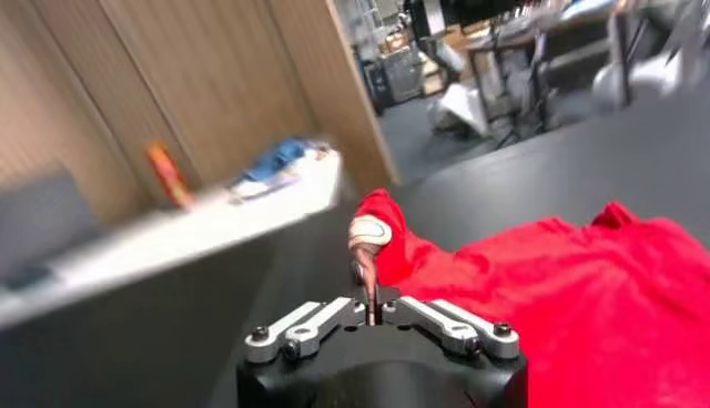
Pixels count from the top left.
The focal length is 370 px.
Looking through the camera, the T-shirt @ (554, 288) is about 26.8 centimeters away.
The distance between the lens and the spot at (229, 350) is 37.9 centimeters.
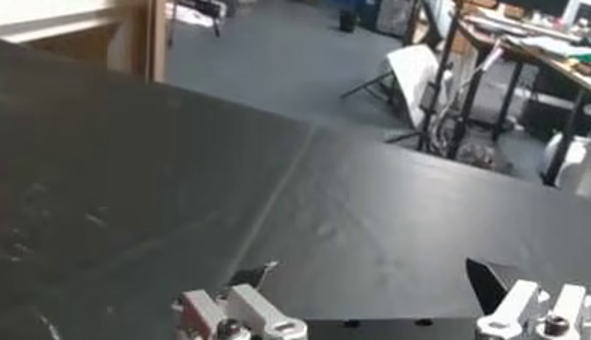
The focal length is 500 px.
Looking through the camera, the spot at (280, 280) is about 35.5 centimeters away.
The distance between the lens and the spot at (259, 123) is 60.4 centimeters.
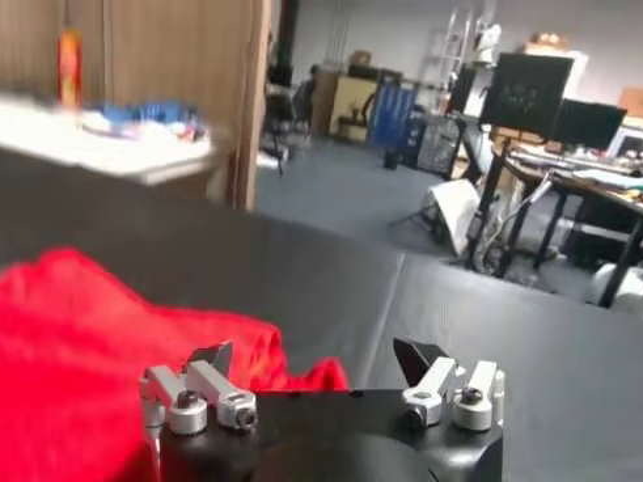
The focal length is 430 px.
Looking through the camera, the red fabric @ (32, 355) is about 26.1 centimeters away.
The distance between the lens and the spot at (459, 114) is 288.2 centimeters.
